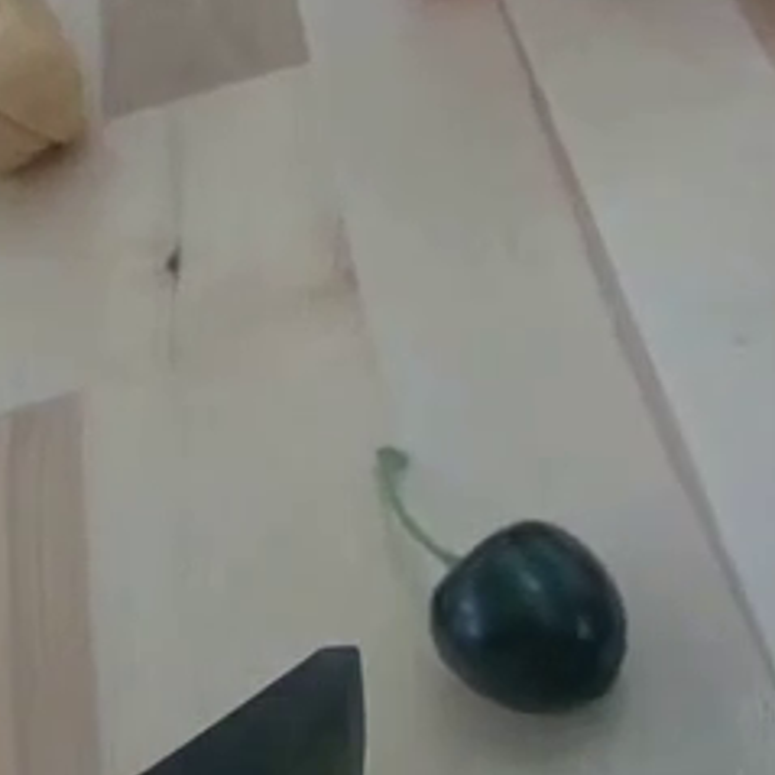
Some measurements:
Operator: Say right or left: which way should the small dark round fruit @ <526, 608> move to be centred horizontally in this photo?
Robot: left
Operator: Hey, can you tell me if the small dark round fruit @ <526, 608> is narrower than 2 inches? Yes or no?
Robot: yes
